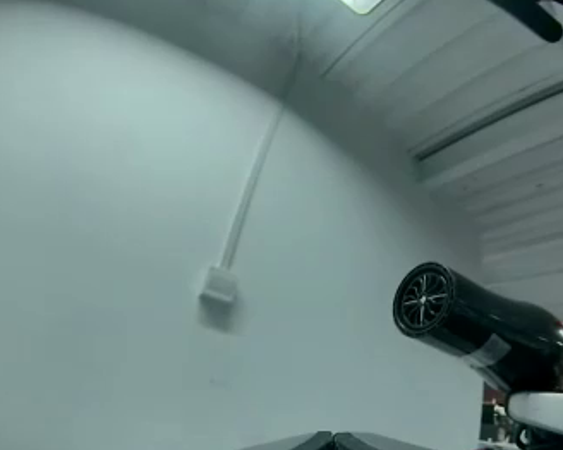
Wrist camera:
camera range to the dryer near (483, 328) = 11.4 centimetres.
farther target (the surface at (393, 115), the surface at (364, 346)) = The surface at (393, 115).
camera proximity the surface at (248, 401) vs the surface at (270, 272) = The surface at (248, 401).
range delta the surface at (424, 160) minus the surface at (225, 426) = 102.7 centimetres.
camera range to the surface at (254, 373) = 66.8 centimetres.
